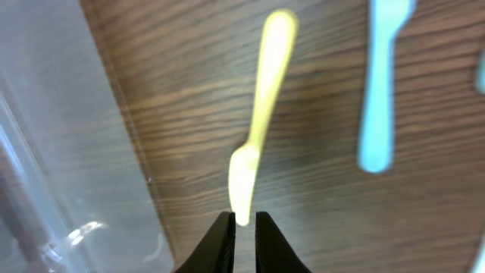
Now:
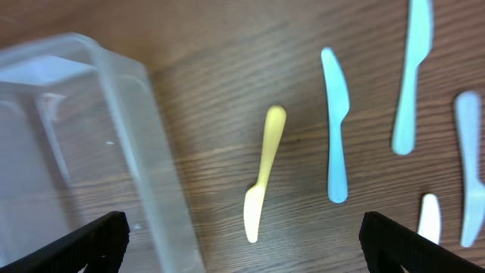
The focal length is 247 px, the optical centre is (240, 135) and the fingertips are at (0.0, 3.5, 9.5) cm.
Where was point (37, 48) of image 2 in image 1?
out of view
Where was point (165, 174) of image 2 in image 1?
[111, 128]
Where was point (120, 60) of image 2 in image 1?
out of view
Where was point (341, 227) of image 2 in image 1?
[371, 208]
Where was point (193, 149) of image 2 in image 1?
[150, 90]
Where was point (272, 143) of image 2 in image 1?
[272, 77]
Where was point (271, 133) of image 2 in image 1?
[270, 59]
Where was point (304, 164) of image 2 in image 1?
[323, 111]
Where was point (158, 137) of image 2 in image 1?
[96, 72]
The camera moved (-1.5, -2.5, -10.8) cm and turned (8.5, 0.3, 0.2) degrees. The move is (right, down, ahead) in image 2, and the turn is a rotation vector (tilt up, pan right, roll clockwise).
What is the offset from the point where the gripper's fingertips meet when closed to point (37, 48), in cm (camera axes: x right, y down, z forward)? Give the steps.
Same point in image 1: out of view, so can't triangulate
Depth ≈ 21.5 cm
Right of the camera ≈ -17.9 cm
Down from the camera ≈ -7.7 cm
From the fingertips = (right, down, depth) - fingertips = (-17.9, -7.7, 21.5) - (0.0, 3.5, 9.5) = (-17.9, -11.2, 12.0) cm
Would closing now pinch that exact spot? no
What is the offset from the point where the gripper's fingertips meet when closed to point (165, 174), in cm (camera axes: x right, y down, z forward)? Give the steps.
Same point in image 1: (111, 128)
Lens distortion: small
With the camera's turn undone = (111, 128) rotated by (-8.5, -0.3, -0.2) degrees = (108, 165)
Disparity in x = 108 - 165 = -57 px
Pixels from centre = 108 - 240 = -132 px
Depth = (focal length · move right - pixels from centre · move ahead) / disparity = (247 · (-1.5) - (-132) · (-10.8)) / (-57) = (-370.5 - 1425.6) / (-57) = -1796.1 / (-57) = 31.5 cm
Right of the camera = (x - centre x) · depth / focal length = (165 - 240) · 31.5 / 247 = -9.6 cm
Down from the camera = (y - centre y) · depth / focal length = (174 - 135) · 31.5 / 247 = 5.0 cm
From the fingertips = (right, down, depth) - fingertips = (-9.6, 5.0, 31.5) - (0.0, 3.5, 9.5) = (-9.6, 1.5, 22.0) cm
Would closing now pinch that exact spot? no
